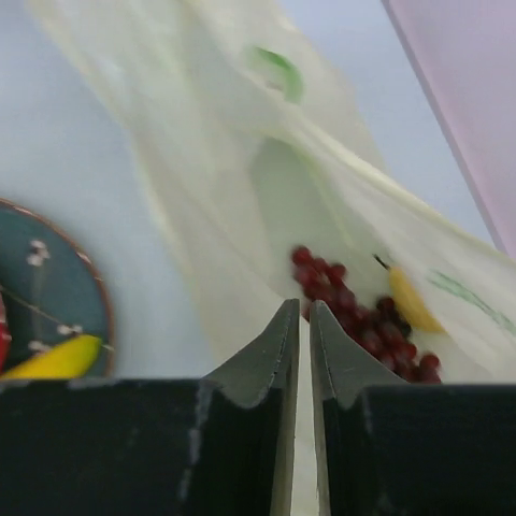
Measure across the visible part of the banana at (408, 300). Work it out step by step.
Physical size ≈ 9.6 cm
Opposite edges: (376, 255), (429, 331)
Apparent size = sqrt((429 - 376)^2 + (331 - 255)^2) = 93 px
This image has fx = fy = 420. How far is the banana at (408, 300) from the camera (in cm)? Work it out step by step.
Distance = focal length * physical size / apparent size = 420 * 9.6 / 93 = 43.4 cm
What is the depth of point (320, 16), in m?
0.506
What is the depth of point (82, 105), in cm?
36.1
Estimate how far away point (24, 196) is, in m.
0.328
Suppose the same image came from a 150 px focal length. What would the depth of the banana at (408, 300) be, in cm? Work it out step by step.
Distance = focal length * physical size / apparent size = 150 * 9.6 / 93 = 15.5 cm
